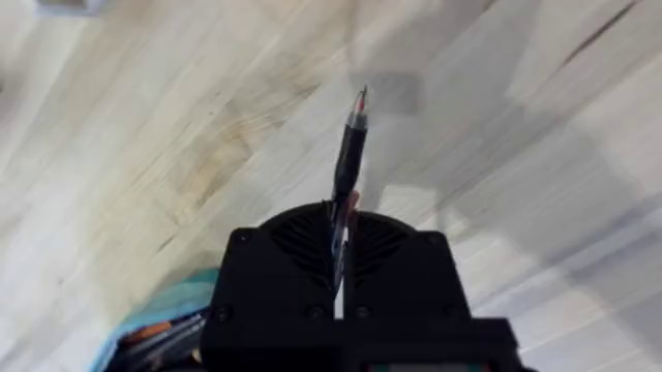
Question: Of the point at x=144, y=253 and the point at x=264, y=121, which has the smaller depth?
Answer: point at x=264, y=121

Question: Of the point at x=74, y=342 and the point at x=558, y=206, which has the smaller depth?
Answer: point at x=558, y=206

Question: Of the point at x=321, y=49 and the point at x=257, y=197, which has the smaller depth?
Answer: point at x=321, y=49

Question: What's the distance from my viewpoint to the point at x=444, y=117? (Unit: m) Roughly is fine. Digits only.
Answer: 0.28

Question: What's the length of the vector from the point at x=264, y=121 to the point at x=321, y=49? (Unit: m) Roughly is fine. Digits only.
Answer: 0.08

